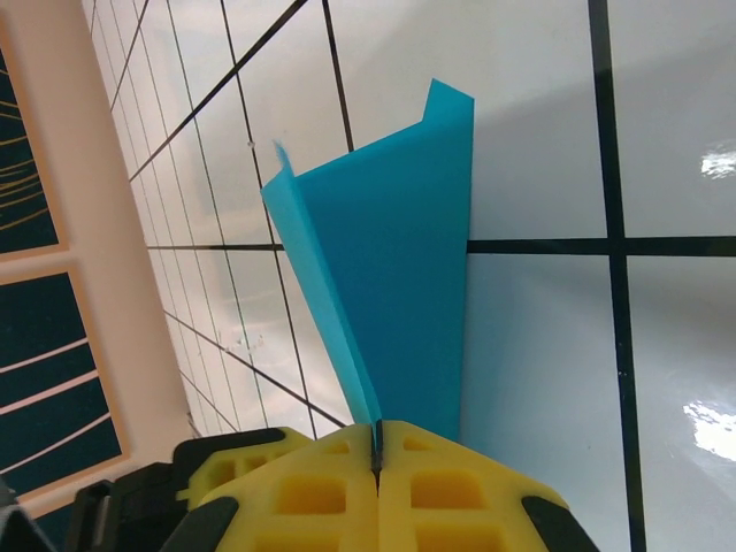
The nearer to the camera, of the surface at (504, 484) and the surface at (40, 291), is the surface at (504, 484).
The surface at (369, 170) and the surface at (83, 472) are seventy-nine centimetres apart.
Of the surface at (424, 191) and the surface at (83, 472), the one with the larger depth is the surface at (83, 472).
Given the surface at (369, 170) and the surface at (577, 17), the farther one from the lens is the surface at (369, 170).
